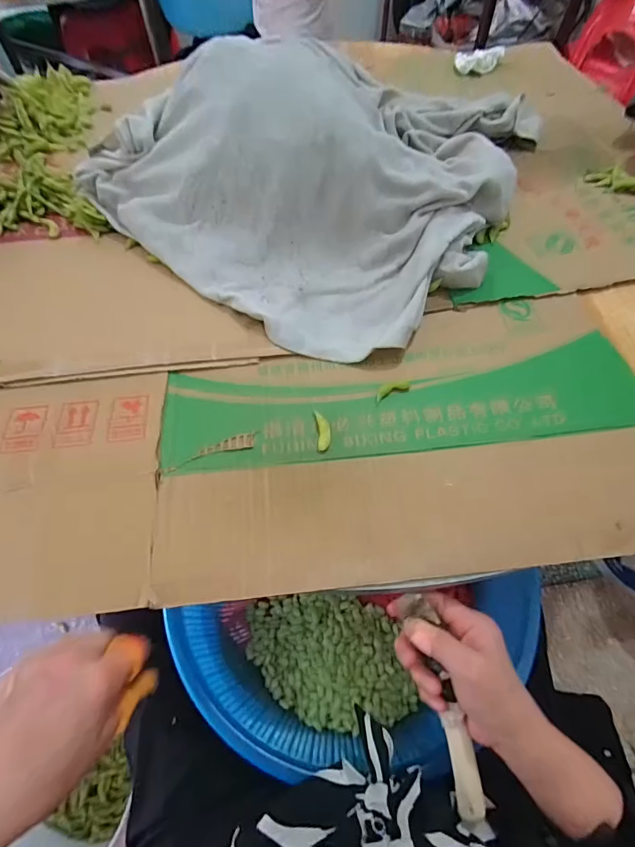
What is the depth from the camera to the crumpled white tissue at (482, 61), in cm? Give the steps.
Opposite edges: (453, 61), (504, 55)
Physical span across the view ≈ 10.1 cm
Span in the image = √((504 − 453)² + (61 − 55)²) = 51 px
Focal length ≈ 420 px
Distance = focal length × physical span / span in the image = 420 × 10.1 / 51 = 83.2 cm
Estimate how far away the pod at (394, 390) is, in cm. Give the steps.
Opposite edges: (375, 398), (410, 384)
Physical span across the view ≈ 3.9 cm
Span in the image = √((410 − 375)² + (398 − 384)²) = 38 px
Distance = focal length × physical span / span in the image = 420 × 3.9 / 38 = 43.1 cm
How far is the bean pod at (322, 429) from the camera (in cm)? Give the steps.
Opposite edges: (318, 412), (322, 453)
Physical span across the view ≈ 4.1 cm
Span in the image = √((322 − 318)² + (453 − 412)²) = 41 px
Distance = focal length × physical span / span in the image = 420 × 4.1 / 41 = 42.0 cm
